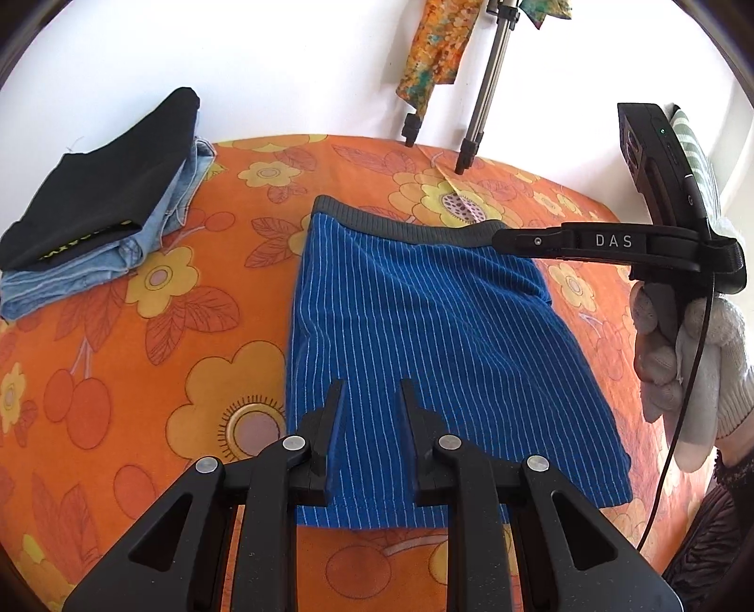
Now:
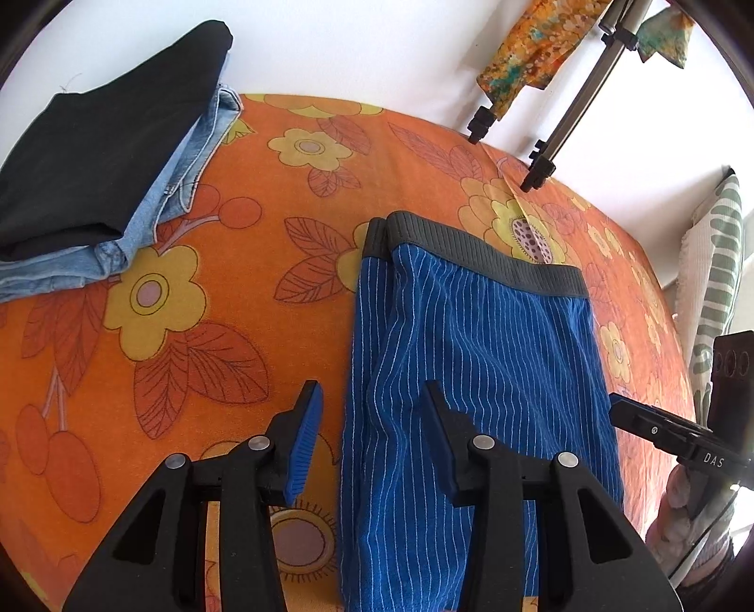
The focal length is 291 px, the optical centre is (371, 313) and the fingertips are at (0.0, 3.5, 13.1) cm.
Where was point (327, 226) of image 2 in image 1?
[281, 220]
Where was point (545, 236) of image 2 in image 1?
[478, 203]
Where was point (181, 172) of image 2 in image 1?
[176, 200]
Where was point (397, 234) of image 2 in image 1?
[314, 209]
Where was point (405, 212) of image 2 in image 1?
[322, 195]
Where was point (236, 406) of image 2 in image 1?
[217, 333]
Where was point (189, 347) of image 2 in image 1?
[186, 303]
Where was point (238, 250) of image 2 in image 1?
[219, 243]
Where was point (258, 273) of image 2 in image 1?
[233, 254]
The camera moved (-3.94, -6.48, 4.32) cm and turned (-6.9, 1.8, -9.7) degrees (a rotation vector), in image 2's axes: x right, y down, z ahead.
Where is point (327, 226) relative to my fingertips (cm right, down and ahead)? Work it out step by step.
Match in image 1: (281, 220)
Lens distortion: too large to triangulate
Depth ~ 17.3 cm
Right of the camera ~ -2.7 cm
Down from the camera ~ -5.4 cm
From the fingertips = (right, down, depth) - fingertips = (-2.7, -5.4, 17.3) - (0.0, 3.5, 13.1) = (-2.7, -8.9, 4.2) cm
If I closed now, would that point be between the fingertips? no
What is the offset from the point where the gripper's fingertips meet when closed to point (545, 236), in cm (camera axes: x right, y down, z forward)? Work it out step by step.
Match in image 1: (478, 203)
Lens distortion: significant, but it mostly cancels in the depth
Corrected for the turn = (478, 203) rotated by (6.9, -1.8, 9.7) degrees = (493, 183)
Disparity in y = 183 - 236 = -53 px
Pixels from centre = 183 - 313 = -130 px
Depth = (focal length * move down - pixels from centre * move ahead) / disparity = (291 * (-6.48) - (-130) * 4.32) / (-53) = (-1885.68 - (-561.6)) / (-53) = -1324.08 / (-53) = 25.0 cm
Right of the camera ~ 17.6 cm
Down from the camera ~ -7.8 cm
From the fingertips = (right, down, depth) - fingertips = (17.6, -7.8, 25.0) - (0.0, 3.5, 13.1) = (17.6, -11.3, 11.9) cm
If I closed now, would that point be between the fingertips? no
